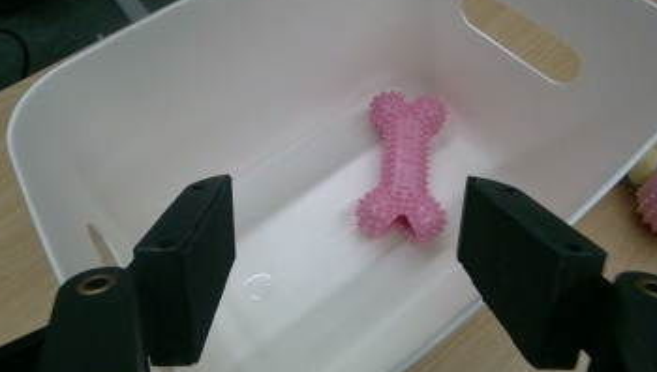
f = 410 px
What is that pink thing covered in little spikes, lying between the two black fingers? It is a bone-shaped toy.
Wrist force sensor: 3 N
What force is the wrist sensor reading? The wrist force sensor reads 3 N.
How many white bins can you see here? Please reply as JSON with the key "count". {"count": 1}
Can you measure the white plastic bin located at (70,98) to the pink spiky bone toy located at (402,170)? 19.6 cm
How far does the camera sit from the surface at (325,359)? 25.1 cm
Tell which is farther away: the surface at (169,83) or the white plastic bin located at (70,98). the surface at (169,83)
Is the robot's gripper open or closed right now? The gripper is open.
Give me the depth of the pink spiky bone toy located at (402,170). 27.7 cm
